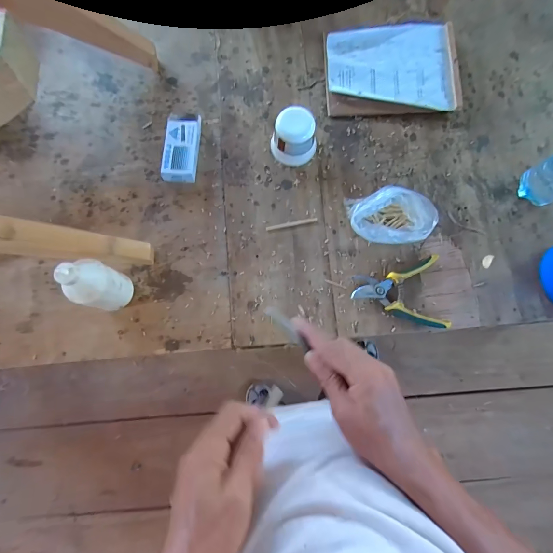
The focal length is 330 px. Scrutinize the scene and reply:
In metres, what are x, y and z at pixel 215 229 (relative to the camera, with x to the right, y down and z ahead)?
(-0.123, -0.095, 0.667)

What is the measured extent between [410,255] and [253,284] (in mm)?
318

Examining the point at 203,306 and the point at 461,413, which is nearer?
the point at 203,306

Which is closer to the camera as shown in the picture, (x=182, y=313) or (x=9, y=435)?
(x=182, y=313)

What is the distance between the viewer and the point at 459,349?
1310 millimetres

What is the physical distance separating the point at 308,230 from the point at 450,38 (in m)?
0.536

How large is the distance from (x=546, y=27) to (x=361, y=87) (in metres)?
0.477

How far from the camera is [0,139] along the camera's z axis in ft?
2.332

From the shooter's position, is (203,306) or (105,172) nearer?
(203,306)

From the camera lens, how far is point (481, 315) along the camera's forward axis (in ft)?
2.084

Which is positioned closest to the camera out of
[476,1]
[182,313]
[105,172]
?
[182,313]

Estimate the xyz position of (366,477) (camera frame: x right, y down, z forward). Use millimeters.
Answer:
(78, 174, 286)

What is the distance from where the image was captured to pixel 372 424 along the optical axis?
28.5 centimetres

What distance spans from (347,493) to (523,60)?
957 mm

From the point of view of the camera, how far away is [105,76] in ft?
2.466

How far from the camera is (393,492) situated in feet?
0.916

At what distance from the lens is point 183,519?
0.775 feet

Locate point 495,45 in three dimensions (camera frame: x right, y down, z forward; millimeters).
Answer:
(497, -525, 747)

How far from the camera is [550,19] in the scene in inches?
30.34

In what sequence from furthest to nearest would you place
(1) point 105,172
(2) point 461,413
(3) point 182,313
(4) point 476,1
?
(2) point 461,413 > (4) point 476,1 > (1) point 105,172 > (3) point 182,313

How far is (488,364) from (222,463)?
1396 mm

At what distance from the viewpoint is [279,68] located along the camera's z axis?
74.2 centimetres

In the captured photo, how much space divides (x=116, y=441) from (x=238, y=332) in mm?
1055
